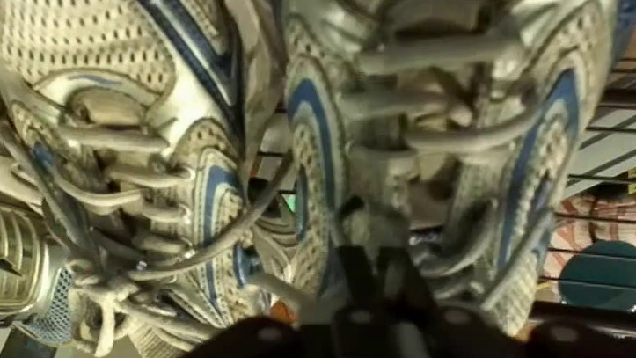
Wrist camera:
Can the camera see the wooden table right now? No
